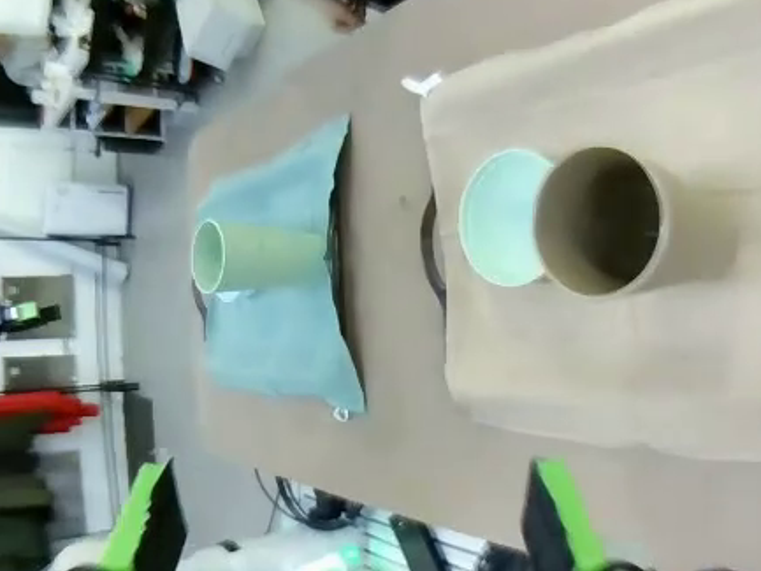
Sharing only one half of the picture, right or left, which half would mostly leave out the green cup located at (236, 257)?
right
Would lifting the green cup located at (236, 257) straight up in the picture leave it on the left side of the image?
yes
Holding which one near the lens would let the robot see less of the scene, the cloth located at (751, 362) or the green cup located at (236, 257)?
the cloth
